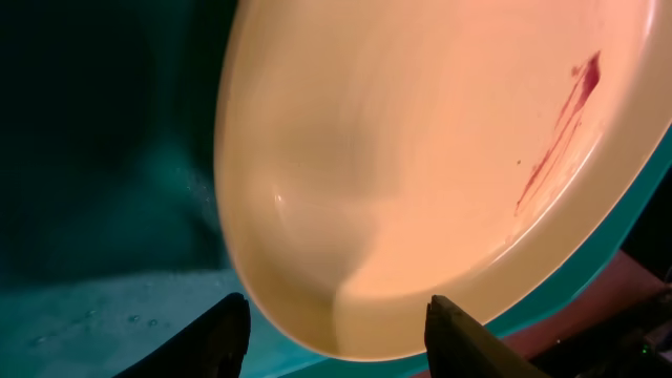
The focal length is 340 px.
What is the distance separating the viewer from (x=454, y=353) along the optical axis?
0.244 feet

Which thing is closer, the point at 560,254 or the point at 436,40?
the point at 436,40

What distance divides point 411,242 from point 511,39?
79mm

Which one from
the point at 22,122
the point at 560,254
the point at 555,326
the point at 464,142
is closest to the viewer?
the point at 22,122

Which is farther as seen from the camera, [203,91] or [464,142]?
[464,142]

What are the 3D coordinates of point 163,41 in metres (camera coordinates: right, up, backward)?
(-0.037, 0.032, -0.072)

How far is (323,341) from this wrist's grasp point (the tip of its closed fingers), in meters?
0.038

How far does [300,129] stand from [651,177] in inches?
8.45

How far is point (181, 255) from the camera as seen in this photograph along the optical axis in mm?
97

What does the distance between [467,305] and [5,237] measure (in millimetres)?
169

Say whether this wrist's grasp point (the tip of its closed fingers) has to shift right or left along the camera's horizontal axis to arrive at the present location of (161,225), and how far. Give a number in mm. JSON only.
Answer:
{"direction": "left", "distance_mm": 46}

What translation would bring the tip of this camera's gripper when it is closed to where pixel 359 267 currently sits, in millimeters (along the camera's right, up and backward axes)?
(9, 5, -33)

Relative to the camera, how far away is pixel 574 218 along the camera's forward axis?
0.555ft

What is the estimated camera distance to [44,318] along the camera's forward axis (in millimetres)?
88

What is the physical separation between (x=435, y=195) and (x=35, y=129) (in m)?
0.117

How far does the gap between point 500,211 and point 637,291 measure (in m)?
0.315

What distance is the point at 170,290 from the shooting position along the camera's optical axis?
0.331 feet

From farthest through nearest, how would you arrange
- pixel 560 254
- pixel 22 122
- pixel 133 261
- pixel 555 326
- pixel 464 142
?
1. pixel 555 326
2. pixel 560 254
3. pixel 464 142
4. pixel 133 261
5. pixel 22 122

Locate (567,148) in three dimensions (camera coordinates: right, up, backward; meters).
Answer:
(0.105, 0.019, -0.154)

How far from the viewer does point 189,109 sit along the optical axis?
8.0cm

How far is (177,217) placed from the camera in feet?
0.300

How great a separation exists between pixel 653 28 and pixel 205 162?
0.179 m

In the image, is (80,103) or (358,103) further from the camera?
(358,103)

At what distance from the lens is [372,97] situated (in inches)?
3.83

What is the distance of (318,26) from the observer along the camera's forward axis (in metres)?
0.082

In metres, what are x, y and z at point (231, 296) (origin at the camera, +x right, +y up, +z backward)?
(-0.027, -0.027, -0.088)

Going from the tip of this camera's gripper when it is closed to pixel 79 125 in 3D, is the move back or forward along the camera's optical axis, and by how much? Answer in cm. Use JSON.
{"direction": "back", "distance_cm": 2.3}
